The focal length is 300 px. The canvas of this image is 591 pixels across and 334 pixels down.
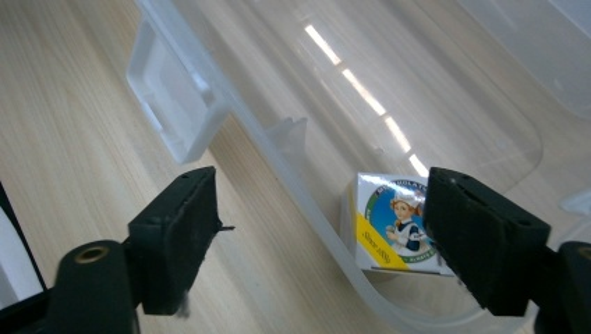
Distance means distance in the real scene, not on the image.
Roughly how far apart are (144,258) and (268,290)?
5.53 inches

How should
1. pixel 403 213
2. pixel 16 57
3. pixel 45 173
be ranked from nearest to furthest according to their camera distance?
pixel 403 213
pixel 45 173
pixel 16 57

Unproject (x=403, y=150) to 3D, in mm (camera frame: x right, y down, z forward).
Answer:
(78, -11, 216)

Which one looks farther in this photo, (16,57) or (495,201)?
(16,57)

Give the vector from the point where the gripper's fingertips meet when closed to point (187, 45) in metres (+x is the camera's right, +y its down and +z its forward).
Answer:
(-0.052, -0.055, 0.009)

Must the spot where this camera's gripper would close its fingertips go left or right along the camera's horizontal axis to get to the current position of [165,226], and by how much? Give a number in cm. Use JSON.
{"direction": "left", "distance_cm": 3.7}

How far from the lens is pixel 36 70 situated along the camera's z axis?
23.2 cm

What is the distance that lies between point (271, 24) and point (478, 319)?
0.840 ft

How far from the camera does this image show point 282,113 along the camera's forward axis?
0.735 feet

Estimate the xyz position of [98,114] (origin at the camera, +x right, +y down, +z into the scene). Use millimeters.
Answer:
(-146, -38, 223)

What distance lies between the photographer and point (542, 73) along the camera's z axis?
232mm

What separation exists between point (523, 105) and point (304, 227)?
0.616 ft

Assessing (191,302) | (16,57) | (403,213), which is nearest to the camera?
(403,213)

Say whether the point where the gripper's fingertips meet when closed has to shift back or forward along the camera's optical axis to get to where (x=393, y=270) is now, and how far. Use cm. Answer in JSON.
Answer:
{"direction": "forward", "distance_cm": 2.3}

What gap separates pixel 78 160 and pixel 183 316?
0.13m

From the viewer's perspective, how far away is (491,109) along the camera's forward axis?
22.5 cm

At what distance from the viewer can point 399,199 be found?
14.1 cm

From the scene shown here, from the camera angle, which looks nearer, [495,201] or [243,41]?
[495,201]

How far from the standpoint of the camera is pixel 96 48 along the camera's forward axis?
0.24 meters

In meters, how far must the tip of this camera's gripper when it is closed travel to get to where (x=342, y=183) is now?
0.10

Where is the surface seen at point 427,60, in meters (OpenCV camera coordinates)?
(0.103, -0.083, 0.235)

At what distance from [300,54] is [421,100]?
99mm

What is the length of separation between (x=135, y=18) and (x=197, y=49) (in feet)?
0.58

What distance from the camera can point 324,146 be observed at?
0.22 meters

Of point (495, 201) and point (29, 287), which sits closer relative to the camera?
point (495, 201)

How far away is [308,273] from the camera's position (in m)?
0.20

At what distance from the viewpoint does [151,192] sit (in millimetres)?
209
